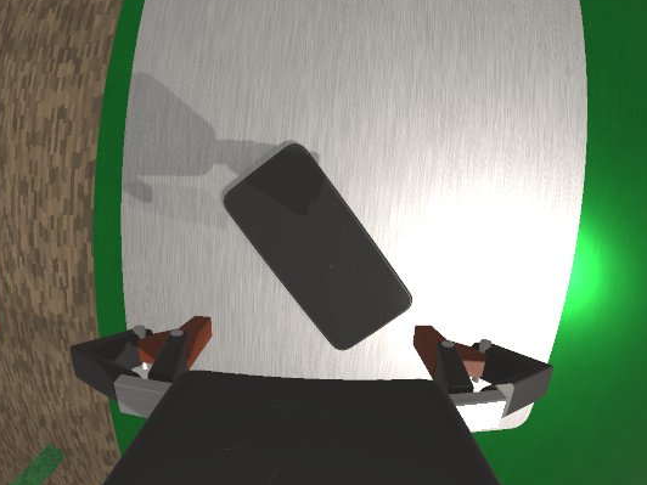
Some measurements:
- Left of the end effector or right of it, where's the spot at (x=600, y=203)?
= right
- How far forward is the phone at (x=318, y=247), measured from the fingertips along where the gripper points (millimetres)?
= 105
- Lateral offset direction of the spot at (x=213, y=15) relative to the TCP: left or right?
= left
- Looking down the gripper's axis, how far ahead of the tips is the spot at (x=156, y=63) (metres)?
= 0.114
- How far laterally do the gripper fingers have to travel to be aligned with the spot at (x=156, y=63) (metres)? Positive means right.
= -0.120
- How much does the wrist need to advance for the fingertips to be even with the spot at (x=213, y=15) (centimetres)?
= 11.2
